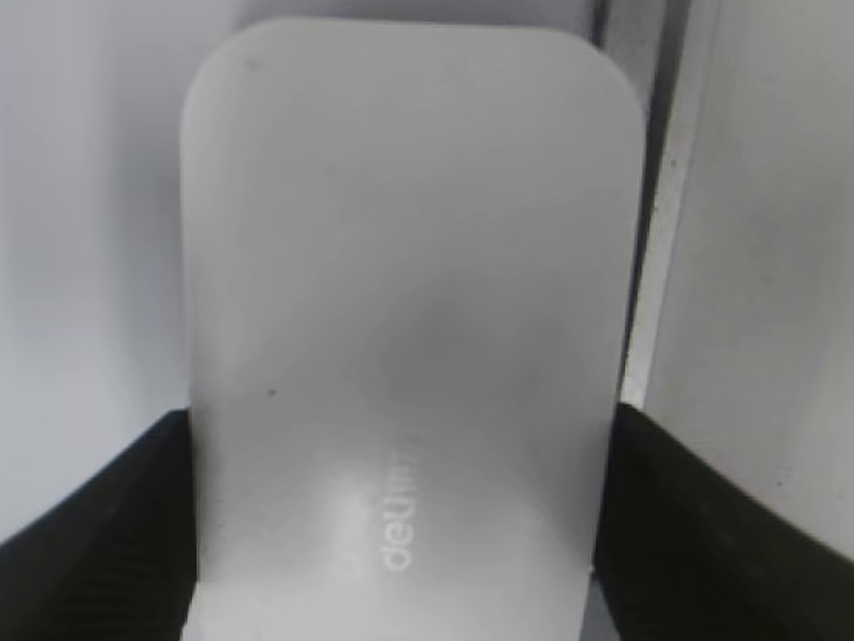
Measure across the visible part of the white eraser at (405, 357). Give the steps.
True size ≈ 6.0 cm
Opposite edges: (192, 357), (619, 357)
Size in pixels = 619 - 192 = 427 px
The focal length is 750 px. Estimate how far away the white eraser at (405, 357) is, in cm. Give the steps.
Depth = focal length · true size / size in pixels = 750 · 6.0 / 427 = 10.5 cm
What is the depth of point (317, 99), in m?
0.10
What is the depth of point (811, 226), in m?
0.14
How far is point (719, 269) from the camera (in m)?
0.14
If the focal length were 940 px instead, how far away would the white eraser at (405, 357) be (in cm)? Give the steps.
Depth = focal length · true size / size in pixels = 940 · 6.0 / 427 = 13.2 cm
